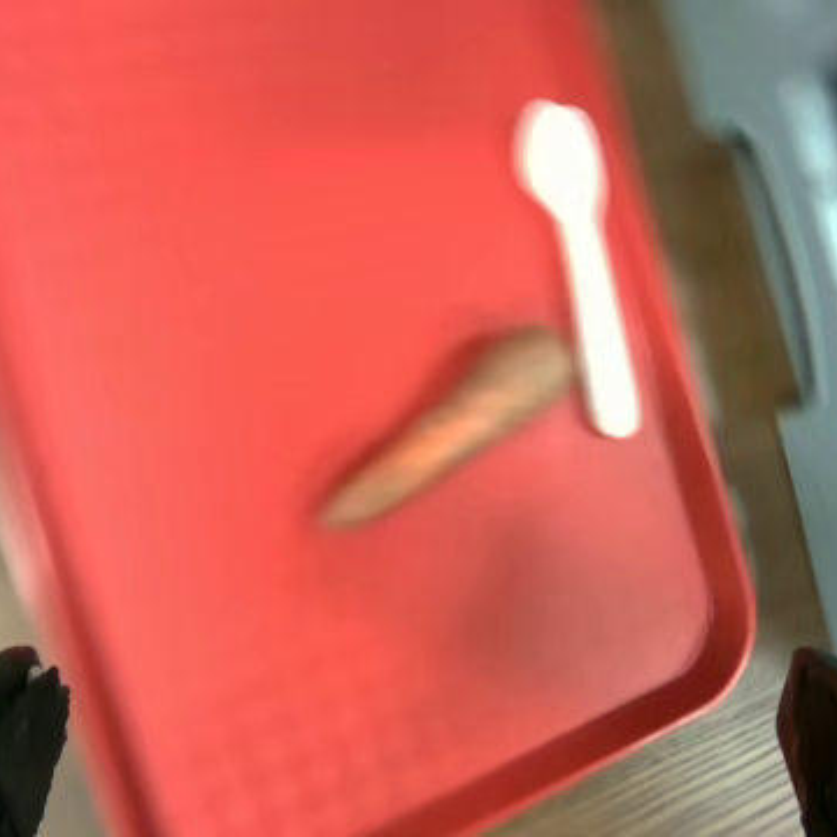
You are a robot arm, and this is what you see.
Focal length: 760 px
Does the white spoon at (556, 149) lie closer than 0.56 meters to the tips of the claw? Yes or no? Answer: yes
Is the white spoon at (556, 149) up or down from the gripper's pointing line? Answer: up
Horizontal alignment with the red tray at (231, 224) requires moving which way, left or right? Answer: left
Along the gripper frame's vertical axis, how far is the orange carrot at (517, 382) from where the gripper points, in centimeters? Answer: down 5.2 centimeters
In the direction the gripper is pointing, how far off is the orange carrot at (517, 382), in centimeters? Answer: roughly 21.9 centimeters
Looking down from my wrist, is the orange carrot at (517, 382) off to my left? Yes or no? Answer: no
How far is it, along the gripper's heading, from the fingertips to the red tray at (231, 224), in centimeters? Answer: roughly 24.4 centimeters
